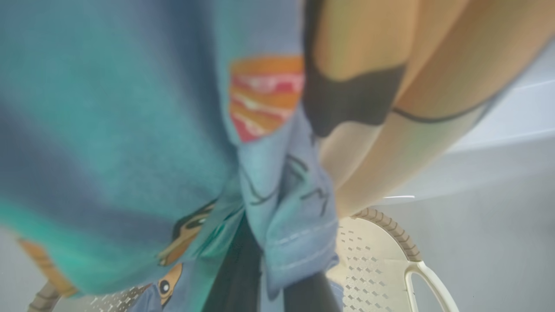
- Is pixel (460, 233) more distant from the camera than 80 cm?
- no
- How do pixel (461, 297) and pixel (408, 297) compare, which is closer to the camera?
- pixel (408, 297)
- What distance is pixel (406, 284) from the camera at? Use centimetres.
- 16.5 cm
